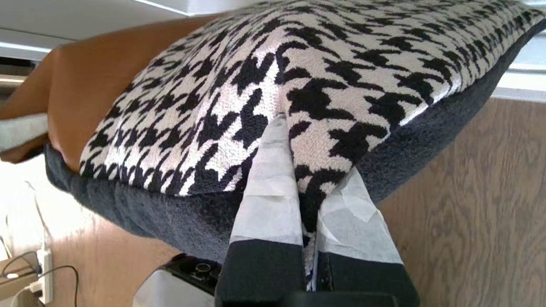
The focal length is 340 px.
depth at pixel column 135, row 273: 38.6 inches
distance camera to pixel column 173, row 14: 25.9 inches
distance between pixel column 61, row 239 and pixel column 42, row 277: 6.7 inches
pixel column 175, row 280 z distance from camera: 20.2 inches
pixel column 61, row 239 depth: 47.8 inches
distance from camera to pixel column 42, row 277: 48.4 inches
pixel column 177, row 97 camera distance: 7.7 inches
Distance (pixel column 177, row 97, pixel column 175, row 280): 15.7 inches
